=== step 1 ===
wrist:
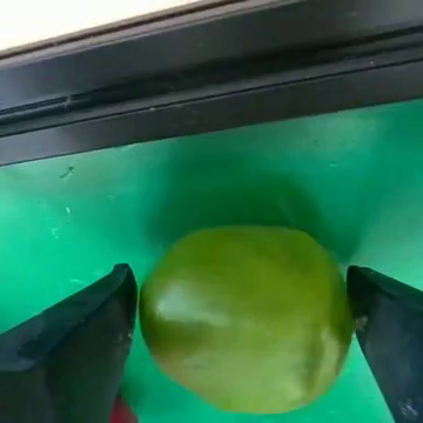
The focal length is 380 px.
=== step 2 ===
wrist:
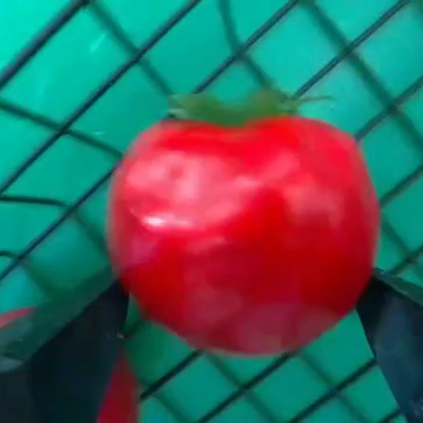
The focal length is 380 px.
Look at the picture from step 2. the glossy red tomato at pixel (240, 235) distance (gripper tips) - 4 cm.
